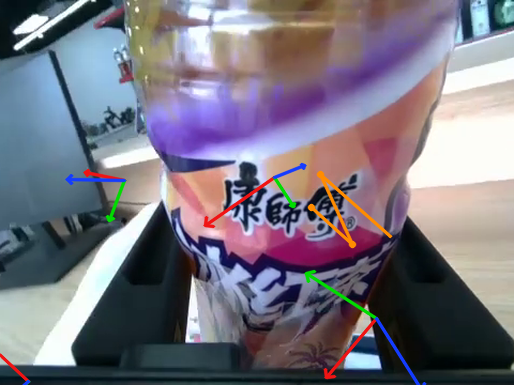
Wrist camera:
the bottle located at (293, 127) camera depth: 5.9 cm
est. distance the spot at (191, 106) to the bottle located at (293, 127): 1.8 cm
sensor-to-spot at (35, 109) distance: 64.6 cm
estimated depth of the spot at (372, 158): 6.4 cm
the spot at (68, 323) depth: 39.7 cm
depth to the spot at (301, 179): 6.4 cm
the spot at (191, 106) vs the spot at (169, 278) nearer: the spot at (191, 106)
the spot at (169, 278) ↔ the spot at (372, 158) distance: 5.3 cm
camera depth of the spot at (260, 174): 6.4 cm
